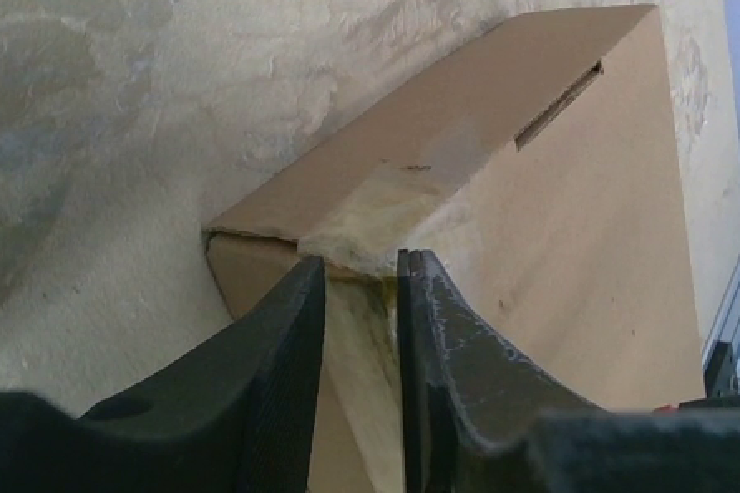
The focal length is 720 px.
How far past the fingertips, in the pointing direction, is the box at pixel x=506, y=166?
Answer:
0.038 m
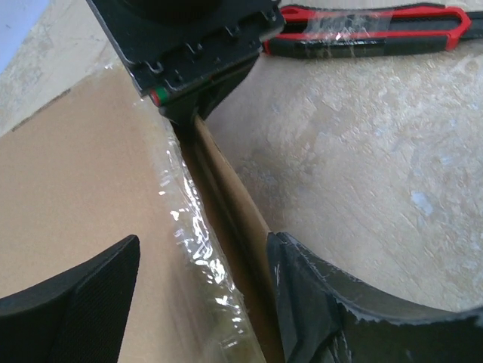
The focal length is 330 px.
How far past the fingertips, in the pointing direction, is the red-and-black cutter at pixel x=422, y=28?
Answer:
0.130 m
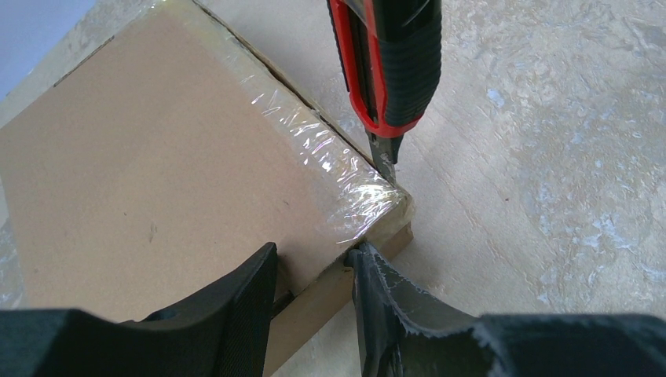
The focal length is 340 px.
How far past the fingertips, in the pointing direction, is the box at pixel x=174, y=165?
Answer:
0.053 m
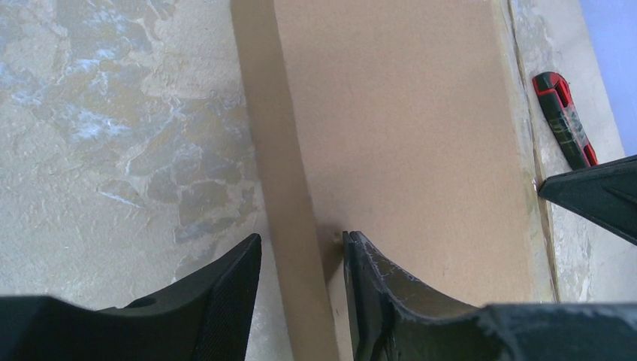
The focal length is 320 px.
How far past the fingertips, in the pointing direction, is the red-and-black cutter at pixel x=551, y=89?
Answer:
0.222 m
